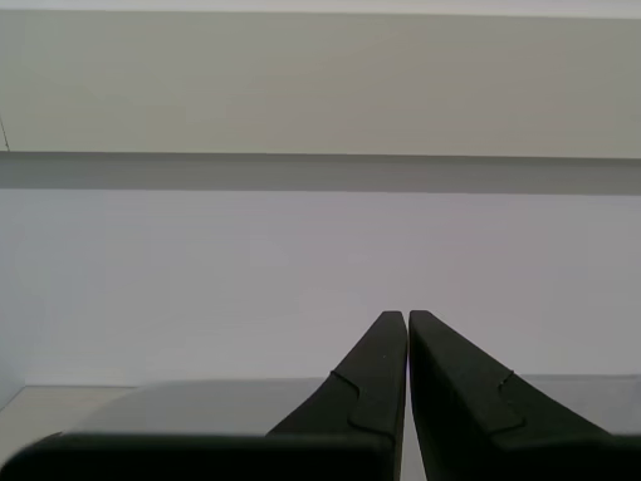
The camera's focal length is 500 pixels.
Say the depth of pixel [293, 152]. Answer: 45.0 centimeters.
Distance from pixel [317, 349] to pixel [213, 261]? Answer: 15.7 centimeters.
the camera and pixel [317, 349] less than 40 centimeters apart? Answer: No.
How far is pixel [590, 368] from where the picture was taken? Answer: 56.1 centimeters.
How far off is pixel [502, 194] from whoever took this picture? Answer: 49.1 centimeters.
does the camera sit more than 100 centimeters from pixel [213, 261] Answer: No.
